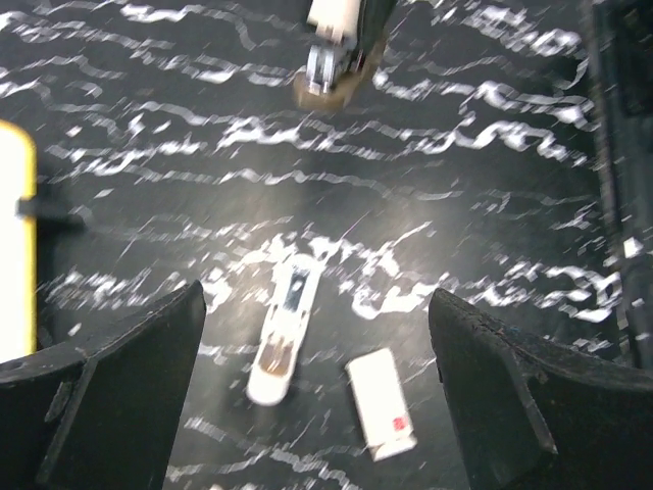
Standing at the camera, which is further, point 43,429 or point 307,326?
point 307,326

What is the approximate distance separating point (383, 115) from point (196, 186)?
16.6 centimetres

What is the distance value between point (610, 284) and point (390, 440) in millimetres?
221

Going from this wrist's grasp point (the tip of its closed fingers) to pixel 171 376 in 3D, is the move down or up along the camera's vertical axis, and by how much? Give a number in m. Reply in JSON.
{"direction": "down", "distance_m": 0.019}

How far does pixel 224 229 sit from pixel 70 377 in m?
0.239

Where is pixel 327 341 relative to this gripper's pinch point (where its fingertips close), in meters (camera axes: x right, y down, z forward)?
(0.008, 0.049, 0.142)

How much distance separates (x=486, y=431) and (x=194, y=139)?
0.296 metres

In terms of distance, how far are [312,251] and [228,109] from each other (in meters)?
0.138

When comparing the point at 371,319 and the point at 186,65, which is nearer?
the point at 371,319

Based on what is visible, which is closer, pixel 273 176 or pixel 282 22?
pixel 273 176

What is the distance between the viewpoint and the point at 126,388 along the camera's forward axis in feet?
0.295

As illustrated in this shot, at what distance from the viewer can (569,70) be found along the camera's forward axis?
369 mm

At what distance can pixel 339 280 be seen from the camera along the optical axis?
0.993 ft

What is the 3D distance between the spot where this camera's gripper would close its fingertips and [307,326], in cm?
14.8

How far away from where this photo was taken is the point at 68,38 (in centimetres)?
33.4

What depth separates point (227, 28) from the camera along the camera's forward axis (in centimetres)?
34.9

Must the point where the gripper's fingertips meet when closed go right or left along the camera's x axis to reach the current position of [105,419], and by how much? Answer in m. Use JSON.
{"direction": "left", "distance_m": 0.042}

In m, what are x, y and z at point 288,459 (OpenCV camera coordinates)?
(-0.021, 0.144, 0.270)

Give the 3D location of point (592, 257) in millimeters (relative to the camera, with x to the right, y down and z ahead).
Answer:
(225, 8, 325)

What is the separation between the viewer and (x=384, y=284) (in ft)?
1.000

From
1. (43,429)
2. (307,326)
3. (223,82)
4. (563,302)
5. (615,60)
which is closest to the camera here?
(43,429)

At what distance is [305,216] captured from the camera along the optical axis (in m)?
0.313

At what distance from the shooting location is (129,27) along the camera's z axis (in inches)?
13.42

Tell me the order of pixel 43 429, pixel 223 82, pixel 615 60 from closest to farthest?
pixel 43 429 < pixel 223 82 < pixel 615 60

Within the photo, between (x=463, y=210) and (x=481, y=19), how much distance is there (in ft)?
0.639

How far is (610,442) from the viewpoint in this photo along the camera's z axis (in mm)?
56

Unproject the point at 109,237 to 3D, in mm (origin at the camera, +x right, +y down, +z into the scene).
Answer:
(-156, -8, 296)
